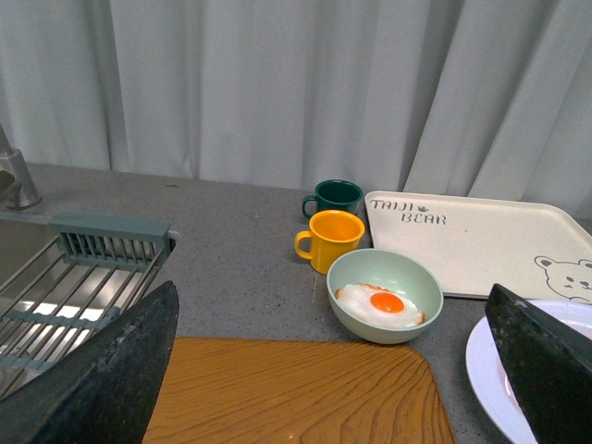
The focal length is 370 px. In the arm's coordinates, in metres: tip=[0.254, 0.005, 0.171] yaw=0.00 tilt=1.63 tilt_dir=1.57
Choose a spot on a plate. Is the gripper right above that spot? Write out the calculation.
Plate: pixel (486, 371)
Where the gripper would land: below the picture
Gap right in the picture ≈ 0.189 m
Gap up in the picture ≈ 0.182 m
Picture right, in the arm's axes = (cos(yaw), sin(yaw)) = (cos(0.00), sin(0.00)) = (1.000, 0.000)
Picture up, in the arm's axes = (-sin(yaw), cos(yaw)) = (0.000, 1.000)
Move = gap right * picture right + gap up * picture up = 0.189 * (1.000, 0.000) + 0.182 * (0.000, 1.000) = (0.189, 0.182) m
Goal = tip + move = (0.254, 0.005) + (0.189, 0.182) = (0.443, 0.187) m
Length of the move = sqrt(0.189^2 + 0.182^2) = 0.262 m
Lined up (within 0.02 m)? 0.262 >= 0.02, so no
